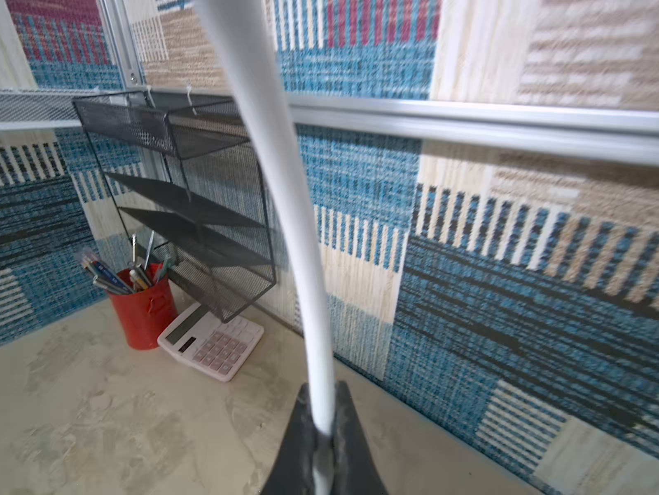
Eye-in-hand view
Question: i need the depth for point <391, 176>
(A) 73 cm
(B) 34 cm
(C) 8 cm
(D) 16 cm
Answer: B

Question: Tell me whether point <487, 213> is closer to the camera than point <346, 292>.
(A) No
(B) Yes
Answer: B

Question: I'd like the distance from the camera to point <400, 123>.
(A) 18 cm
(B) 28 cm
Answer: B

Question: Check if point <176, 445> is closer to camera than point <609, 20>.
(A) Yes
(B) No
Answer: B

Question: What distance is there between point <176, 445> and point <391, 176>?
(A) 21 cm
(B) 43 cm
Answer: B

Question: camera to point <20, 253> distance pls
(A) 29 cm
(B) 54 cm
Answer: B

